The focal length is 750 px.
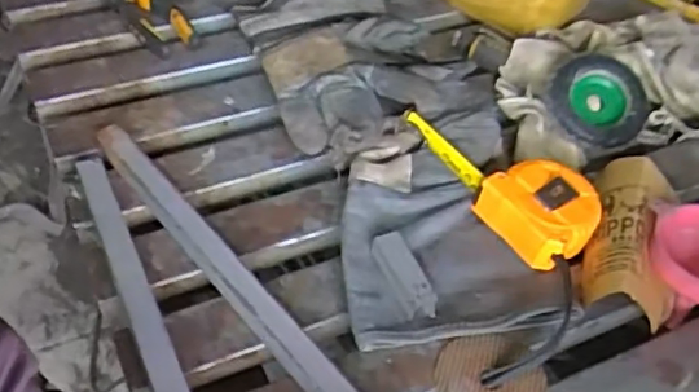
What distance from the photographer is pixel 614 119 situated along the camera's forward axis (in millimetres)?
652

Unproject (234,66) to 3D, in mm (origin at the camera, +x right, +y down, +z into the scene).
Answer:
(-108, -122, 707)

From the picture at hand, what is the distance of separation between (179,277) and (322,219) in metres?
0.12

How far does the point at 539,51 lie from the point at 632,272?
251 mm

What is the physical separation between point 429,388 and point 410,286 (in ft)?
0.23

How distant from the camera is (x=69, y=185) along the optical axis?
58.9 cm

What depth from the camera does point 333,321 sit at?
1.702 ft

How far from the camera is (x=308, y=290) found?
533 mm

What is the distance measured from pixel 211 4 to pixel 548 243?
1.423 feet

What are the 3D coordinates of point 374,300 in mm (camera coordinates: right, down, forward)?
(18, 74, 526)

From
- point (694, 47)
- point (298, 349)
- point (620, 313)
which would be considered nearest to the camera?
point (298, 349)

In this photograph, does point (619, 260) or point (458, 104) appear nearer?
point (619, 260)

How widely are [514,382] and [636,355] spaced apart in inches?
3.65

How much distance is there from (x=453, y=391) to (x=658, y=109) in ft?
1.09

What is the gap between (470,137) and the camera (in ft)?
1.97

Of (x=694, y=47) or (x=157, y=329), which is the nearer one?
(x=157, y=329)

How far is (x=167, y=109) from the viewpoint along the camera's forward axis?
65.6cm

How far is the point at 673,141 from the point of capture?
0.66m

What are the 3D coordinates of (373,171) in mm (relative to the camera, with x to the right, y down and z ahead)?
(19, -19, 586)

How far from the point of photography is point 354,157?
597 millimetres

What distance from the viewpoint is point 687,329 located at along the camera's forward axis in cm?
52.7

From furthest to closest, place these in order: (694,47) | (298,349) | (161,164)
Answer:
(694,47), (161,164), (298,349)

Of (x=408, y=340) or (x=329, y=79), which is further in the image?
(x=329, y=79)
